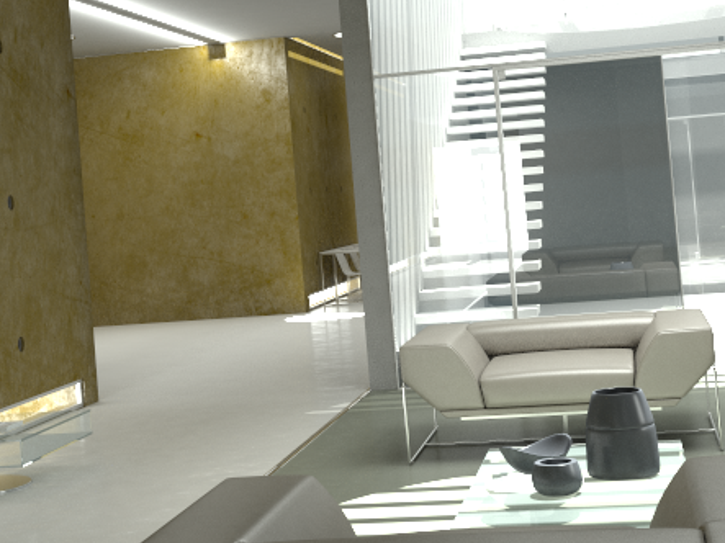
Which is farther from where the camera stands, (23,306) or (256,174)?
(256,174)

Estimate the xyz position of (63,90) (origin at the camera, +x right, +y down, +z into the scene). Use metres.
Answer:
(-2.11, -1.28, 10.15)

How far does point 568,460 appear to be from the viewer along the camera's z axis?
525cm

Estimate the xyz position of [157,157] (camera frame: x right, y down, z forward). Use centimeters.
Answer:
(-248, -138, 1749)

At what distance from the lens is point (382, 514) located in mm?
6048

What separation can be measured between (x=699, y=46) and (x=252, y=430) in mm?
3759

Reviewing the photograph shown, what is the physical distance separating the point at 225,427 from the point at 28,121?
8.17ft

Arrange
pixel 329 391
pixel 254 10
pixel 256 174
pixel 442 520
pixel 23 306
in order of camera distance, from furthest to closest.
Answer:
pixel 256 174, pixel 254 10, pixel 329 391, pixel 23 306, pixel 442 520

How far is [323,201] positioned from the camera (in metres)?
18.7

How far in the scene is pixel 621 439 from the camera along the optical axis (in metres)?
5.33

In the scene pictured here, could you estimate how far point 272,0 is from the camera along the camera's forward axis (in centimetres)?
1404

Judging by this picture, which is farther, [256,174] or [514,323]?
[256,174]

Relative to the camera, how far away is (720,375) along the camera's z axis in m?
9.28

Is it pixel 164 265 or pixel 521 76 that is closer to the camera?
pixel 521 76

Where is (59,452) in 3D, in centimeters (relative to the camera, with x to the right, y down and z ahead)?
(-172, 102, 833)

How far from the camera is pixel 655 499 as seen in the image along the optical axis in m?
5.00

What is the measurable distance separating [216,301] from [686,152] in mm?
9023

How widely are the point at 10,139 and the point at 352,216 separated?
38.1 ft

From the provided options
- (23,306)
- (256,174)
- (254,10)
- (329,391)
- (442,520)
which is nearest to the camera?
(442,520)

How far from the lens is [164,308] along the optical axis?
1758cm

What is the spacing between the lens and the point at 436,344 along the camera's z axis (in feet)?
23.0

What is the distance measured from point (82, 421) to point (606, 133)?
3.94 meters

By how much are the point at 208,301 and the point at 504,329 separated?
10.1m
